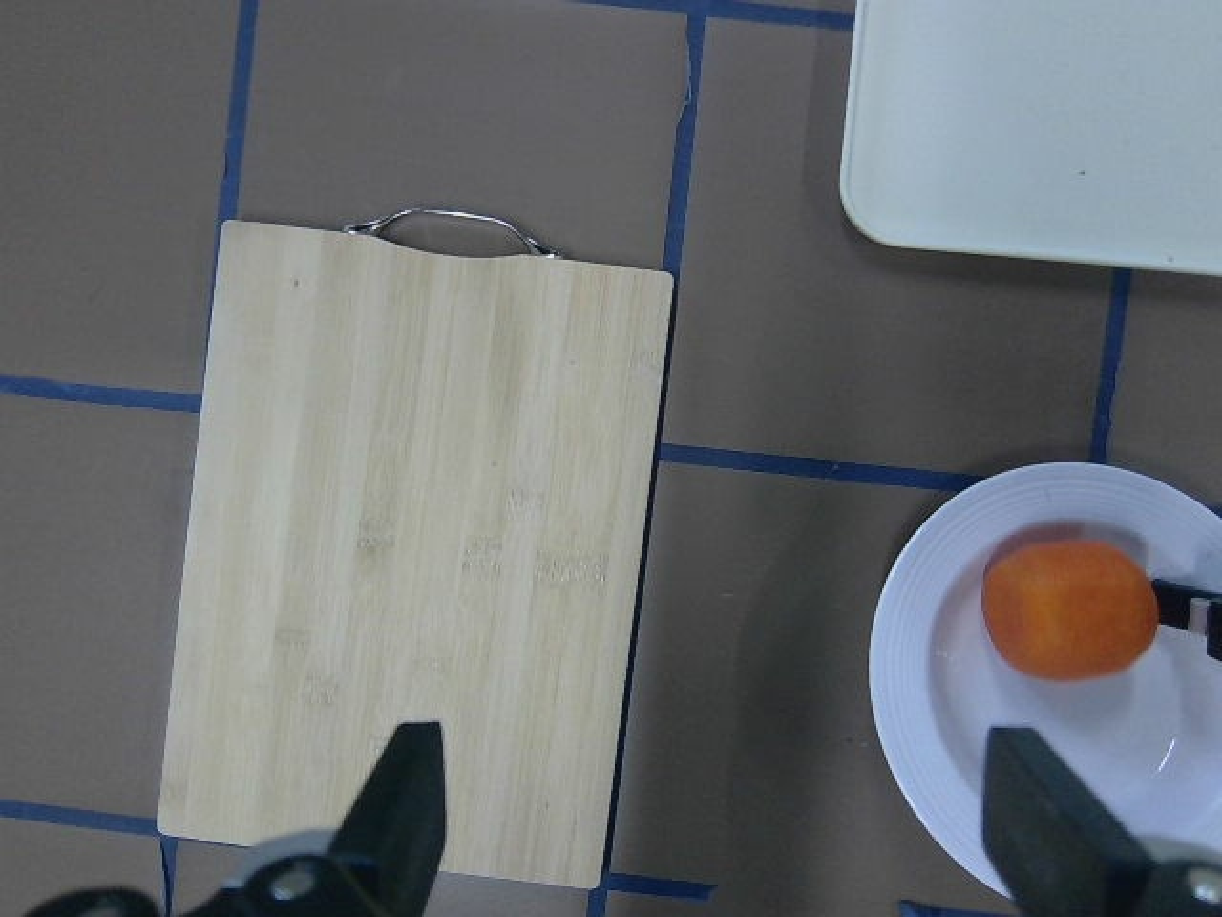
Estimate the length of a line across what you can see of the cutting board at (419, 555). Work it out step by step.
Physical span ≈ 24.5 cm
Opposite edges: (188, 527), (639, 582)
Span in the image = sqrt((639 - 188)^2 + (582 - 527)^2) = 454 px
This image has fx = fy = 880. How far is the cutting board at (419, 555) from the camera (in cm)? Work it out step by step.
Distance = focal length * physical span / span in the image = 880 * 24.5 / 454 = 47.5 cm
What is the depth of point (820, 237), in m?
0.475
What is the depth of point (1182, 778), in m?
0.467
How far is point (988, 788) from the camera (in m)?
0.146
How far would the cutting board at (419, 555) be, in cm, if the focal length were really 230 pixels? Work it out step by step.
Distance = focal length * physical span / span in the image = 230 * 24.5 / 454 = 12.4 cm
